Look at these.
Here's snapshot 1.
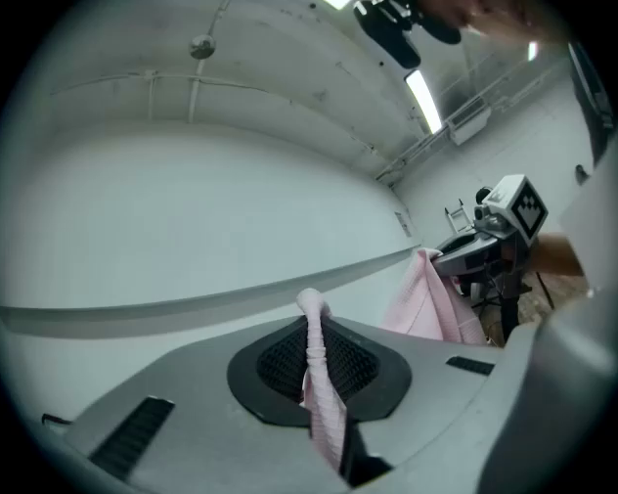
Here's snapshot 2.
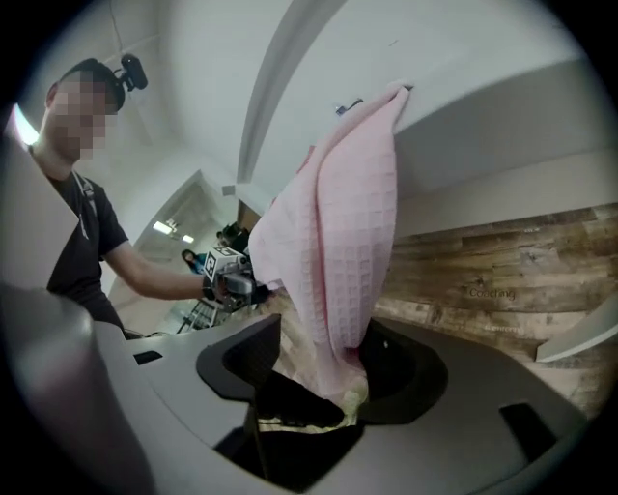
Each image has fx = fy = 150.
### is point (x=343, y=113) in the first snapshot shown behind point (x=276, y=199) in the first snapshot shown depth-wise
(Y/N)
Y.

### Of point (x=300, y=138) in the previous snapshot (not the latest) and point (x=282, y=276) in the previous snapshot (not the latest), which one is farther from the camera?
point (x=300, y=138) in the previous snapshot (not the latest)

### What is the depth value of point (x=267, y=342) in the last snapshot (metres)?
0.08

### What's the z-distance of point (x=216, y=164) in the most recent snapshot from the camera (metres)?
1.79

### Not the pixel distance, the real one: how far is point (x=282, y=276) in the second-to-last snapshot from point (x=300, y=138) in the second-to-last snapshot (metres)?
1.71

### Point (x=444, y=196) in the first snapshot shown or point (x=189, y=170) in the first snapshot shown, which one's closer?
point (x=189, y=170) in the first snapshot shown

